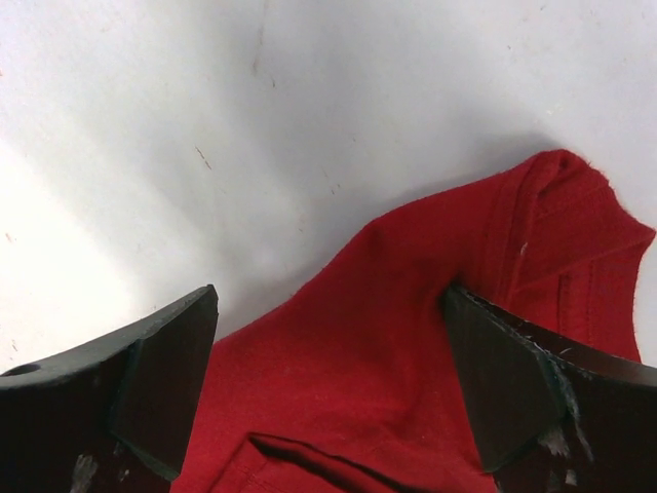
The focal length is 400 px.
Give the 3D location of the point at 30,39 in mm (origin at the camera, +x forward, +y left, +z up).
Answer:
(144, 110, 76)

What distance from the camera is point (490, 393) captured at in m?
0.106

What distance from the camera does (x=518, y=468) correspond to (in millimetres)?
90

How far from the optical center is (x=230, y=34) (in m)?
0.127

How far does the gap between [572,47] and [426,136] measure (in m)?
0.045

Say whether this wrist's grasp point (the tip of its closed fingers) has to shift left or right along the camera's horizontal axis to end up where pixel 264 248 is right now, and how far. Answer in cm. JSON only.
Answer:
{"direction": "left", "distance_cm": 2.6}

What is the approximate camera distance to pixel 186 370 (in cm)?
11.8

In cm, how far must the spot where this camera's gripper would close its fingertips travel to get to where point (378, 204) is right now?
3.7

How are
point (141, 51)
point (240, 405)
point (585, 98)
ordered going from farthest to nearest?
1. point (240, 405)
2. point (141, 51)
3. point (585, 98)

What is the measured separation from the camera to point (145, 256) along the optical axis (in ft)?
0.572

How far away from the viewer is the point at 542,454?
0.080m

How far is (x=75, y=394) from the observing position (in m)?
0.068

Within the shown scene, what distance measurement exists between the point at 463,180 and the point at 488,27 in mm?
44

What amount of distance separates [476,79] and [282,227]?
0.271 feet

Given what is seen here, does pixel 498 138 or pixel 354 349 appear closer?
pixel 498 138

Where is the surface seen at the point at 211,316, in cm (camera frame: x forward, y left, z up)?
(14.4, 4.3, -2.4)

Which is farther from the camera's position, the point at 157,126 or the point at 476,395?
the point at 157,126

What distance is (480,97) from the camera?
11.9cm

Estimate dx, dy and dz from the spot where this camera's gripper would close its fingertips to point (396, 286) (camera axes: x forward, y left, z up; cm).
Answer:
(-0.3, -2.4, 0.3)

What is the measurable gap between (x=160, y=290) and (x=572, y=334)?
0.548 feet

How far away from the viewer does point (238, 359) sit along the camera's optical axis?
171 millimetres

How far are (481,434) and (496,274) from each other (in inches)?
1.97

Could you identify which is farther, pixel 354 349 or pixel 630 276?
pixel 354 349

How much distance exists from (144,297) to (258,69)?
11.7 cm

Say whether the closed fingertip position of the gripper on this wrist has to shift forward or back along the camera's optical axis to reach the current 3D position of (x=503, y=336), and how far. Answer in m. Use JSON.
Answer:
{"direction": "back", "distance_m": 0.052}

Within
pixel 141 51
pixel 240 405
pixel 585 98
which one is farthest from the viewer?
pixel 240 405

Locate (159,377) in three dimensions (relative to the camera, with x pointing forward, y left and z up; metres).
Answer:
(0.100, 0.044, -0.032)
